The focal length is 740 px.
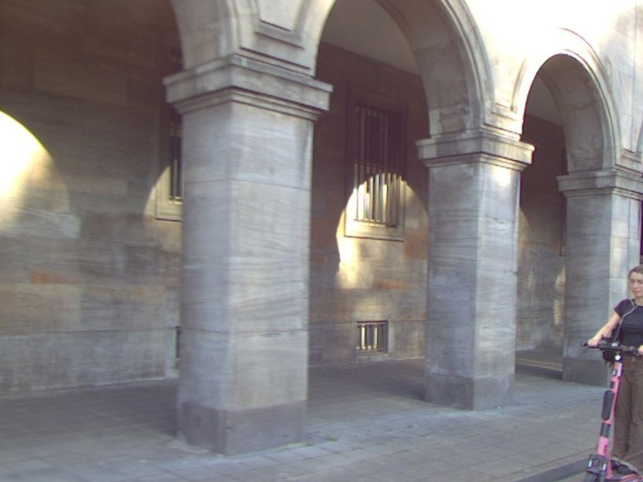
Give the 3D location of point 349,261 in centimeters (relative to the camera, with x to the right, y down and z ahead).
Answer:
(45, 33, 1206)

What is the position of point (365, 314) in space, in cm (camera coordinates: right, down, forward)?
(72, 118, 1229)

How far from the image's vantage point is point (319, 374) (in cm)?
1033

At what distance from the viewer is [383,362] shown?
1200cm

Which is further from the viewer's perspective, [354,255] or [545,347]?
[545,347]

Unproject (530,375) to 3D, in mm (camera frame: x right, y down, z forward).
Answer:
(3234, 2014, 11417)

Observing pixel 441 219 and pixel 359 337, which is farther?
pixel 359 337

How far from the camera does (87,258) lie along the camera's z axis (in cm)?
872

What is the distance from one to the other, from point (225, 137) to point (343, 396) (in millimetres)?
3885

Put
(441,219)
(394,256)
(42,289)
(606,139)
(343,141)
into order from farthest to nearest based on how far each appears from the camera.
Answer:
1. (394,256)
2. (343,141)
3. (606,139)
4. (441,219)
5. (42,289)

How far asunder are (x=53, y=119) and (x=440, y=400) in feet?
18.1

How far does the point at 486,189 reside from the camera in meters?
8.63

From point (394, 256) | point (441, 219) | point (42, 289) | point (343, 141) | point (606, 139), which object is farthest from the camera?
point (394, 256)

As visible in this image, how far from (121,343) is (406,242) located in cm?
583

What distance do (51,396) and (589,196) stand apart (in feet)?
26.8

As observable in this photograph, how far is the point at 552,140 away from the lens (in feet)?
55.6

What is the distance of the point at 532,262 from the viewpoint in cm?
1624

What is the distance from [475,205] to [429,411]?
7.66 ft

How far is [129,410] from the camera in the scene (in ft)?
23.7

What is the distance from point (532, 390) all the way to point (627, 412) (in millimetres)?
4049

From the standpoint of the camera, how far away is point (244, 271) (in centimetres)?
598

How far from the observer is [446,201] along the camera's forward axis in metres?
8.85

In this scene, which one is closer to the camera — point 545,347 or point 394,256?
point 394,256
